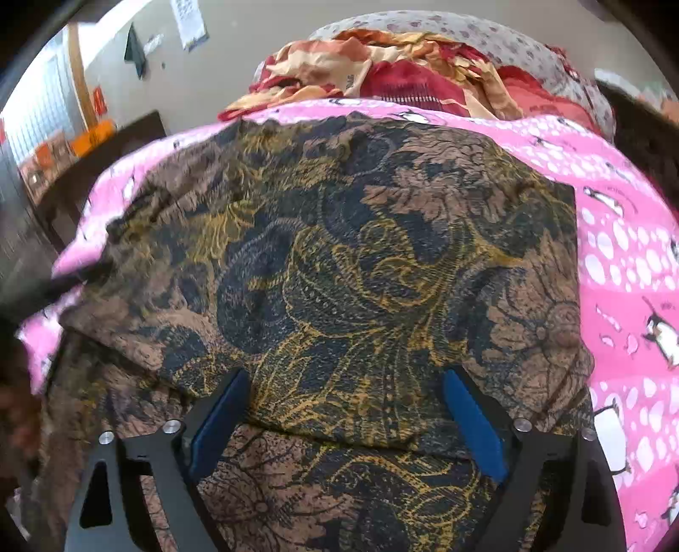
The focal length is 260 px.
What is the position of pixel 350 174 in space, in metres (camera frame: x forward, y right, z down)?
(0.165, 0.006, -0.086)

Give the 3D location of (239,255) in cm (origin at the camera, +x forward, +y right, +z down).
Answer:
(15.4, -6.3, -2.9)

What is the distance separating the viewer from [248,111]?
1.225ft

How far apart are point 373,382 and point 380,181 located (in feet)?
0.41

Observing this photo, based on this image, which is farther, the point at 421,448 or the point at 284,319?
the point at 284,319

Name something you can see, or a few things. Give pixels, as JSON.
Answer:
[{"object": "grey spotted cover", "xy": [501, 33]}, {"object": "pink penguin-print blanket", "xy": [627, 263]}]

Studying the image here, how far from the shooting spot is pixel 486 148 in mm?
156

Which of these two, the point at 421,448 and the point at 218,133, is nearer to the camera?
the point at 421,448

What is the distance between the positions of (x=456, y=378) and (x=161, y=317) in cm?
17.6

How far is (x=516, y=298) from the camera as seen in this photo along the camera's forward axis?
0.357 feet

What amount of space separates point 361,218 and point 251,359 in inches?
3.85

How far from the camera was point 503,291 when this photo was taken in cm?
11.2

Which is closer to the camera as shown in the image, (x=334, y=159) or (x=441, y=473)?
(x=441, y=473)

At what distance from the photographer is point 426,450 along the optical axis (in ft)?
0.29

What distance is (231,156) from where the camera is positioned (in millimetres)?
217

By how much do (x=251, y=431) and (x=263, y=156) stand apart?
8.27 inches

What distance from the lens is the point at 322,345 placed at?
0.12 meters

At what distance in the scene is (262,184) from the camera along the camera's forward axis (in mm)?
182
